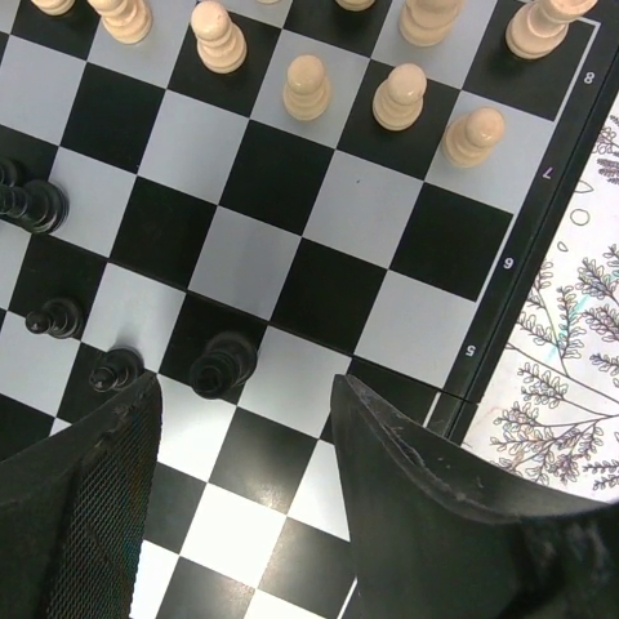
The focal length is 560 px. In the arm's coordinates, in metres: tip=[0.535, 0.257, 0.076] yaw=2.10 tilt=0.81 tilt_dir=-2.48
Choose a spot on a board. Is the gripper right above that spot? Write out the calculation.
Board: at (303, 235)
Spot straight below the gripper: (269, 357)
Error right in the image ≈ 0.012 m
Error up in the image ≈ 0.043 m
Image right, in the arm's axes = (cos(yaw), sin(yaw)) = (cos(2.10), sin(2.10)) = (-0.505, 0.863)
Image up, in the arm's axes = (-sin(yaw), cos(yaw)) = (-0.863, -0.505)
Move = error right × image right + error up × image up = 0.012 × (-0.505, 0.863) + 0.043 × (-0.863, -0.505) = (-0.043, -0.011) m
Goal = tip + move = (0.535, 0.257) + (-0.043, -0.011) = (0.492, 0.246) m
Distance to move = √((-0.043)² + (-0.011)²) = 0.044 m
Lined up (within 0.02 m)? 0.044 ≥ 0.02, so no
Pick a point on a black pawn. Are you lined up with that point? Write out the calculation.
Black pawn: at (223, 366)
Spot straight below the gripper: (269, 357)
Error right in the image ≈ -0.013 m
Error up in the image ≈ 0.000 m
Image right, in the arm's axes = (cos(yaw), sin(yaw)) = (cos(2.10), sin(2.10)) = (-0.505, 0.863)
Image up, in the arm's axes = (-sin(yaw), cos(yaw)) = (-0.863, -0.505)
Move = error right × image right + error up × image up = -0.013 × (-0.505, 0.863) + 0.000 × (-0.863, -0.505) = (0.007, -0.011) m
Goal = tip + move = (0.535, 0.257) + (0.007, -0.011) = (0.542, 0.246) m
Distance to move = √(0.007² + (-0.011)²) = 0.013 m
Lined up (within 0.02 m)? 0.013 < 0.02, so yes
